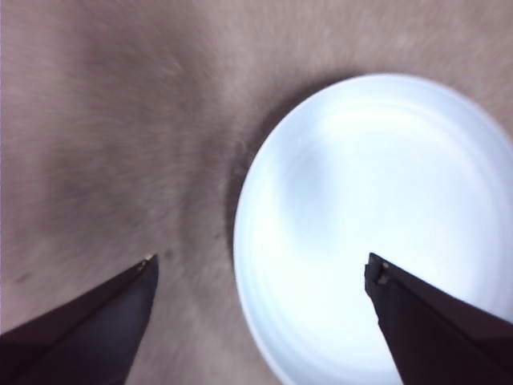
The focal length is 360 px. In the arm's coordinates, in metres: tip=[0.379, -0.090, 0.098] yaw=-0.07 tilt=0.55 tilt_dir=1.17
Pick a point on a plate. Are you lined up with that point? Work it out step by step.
Plate: pixel (377, 225)
Going straight down, the gripper lands at: (238, 262)
Offset right in the picture ≈ 0.091 m
Offset up in the picture ≈ 0.021 m
Picture right, in the arm's axes = (cos(yaw), sin(yaw)) = (cos(-0.07), sin(-0.07)) = (0.998, -0.070)
Picture up, in the arm's axes = (-sin(yaw), cos(yaw)) = (0.070, 0.998)
Move = offset right * picture right + offset up * picture up = 0.091 * (0.998, -0.070) + 0.021 * (0.070, 0.998) = (0.092, 0.015) m
New position = tip + move = (0.379, -0.090) + (0.092, 0.015) = (0.471, -0.075) m
Length of the move = sqrt(0.092^2 + 0.015^2) = 0.093 m
Lined up (within 0.02 m)? 0.093 >= 0.02, so no
